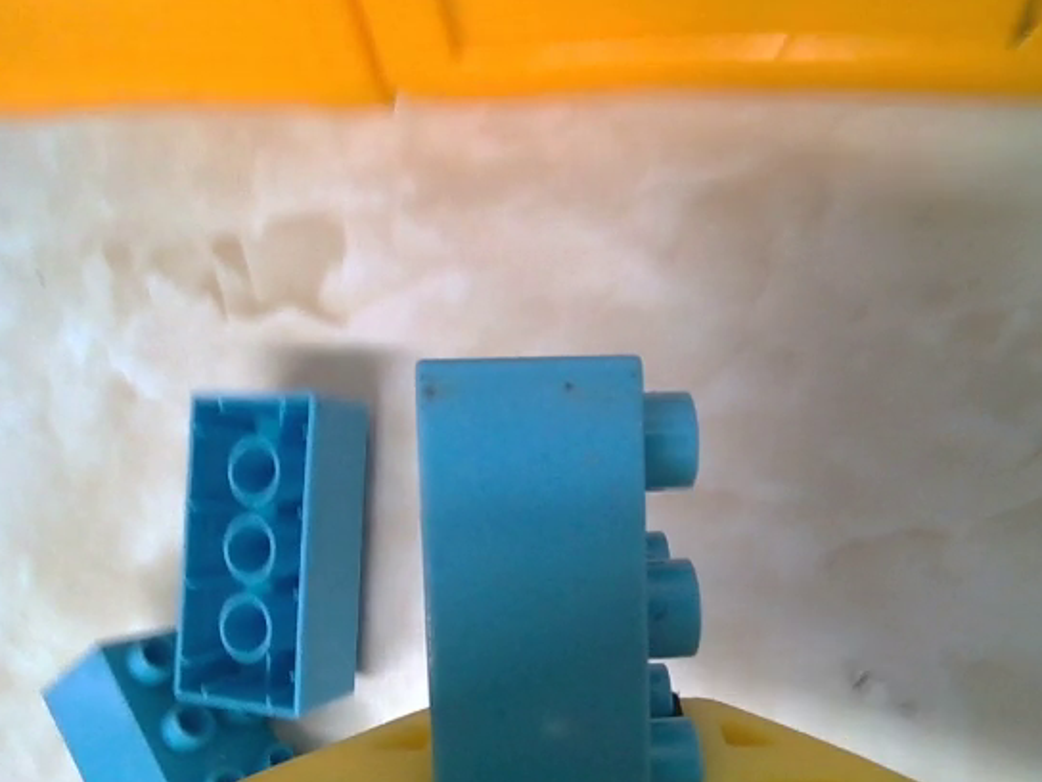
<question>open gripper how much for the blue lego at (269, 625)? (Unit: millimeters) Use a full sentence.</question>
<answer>The blue lego at (269, 625) is roughly 35 mm across.</answer>
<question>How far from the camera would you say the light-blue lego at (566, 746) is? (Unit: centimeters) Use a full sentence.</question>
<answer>In this image, the depth of the light-blue lego at (566, 746) is roughly 6.6 cm.</answer>
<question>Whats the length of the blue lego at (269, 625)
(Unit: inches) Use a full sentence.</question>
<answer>The span of the blue lego at (269, 625) along its longest direction is 2.5 in.</answer>
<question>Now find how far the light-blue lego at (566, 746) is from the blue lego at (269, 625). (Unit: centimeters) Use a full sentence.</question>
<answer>The straight-line distance between the blue lego at (269, 625) and the light-blue lego at (566, 746) is 10.4 cm.</answer>
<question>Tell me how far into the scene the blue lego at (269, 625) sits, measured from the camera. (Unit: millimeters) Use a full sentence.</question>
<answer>The blue lego at (269, 625) lies at roughly 151 mm from the camera.</answer>
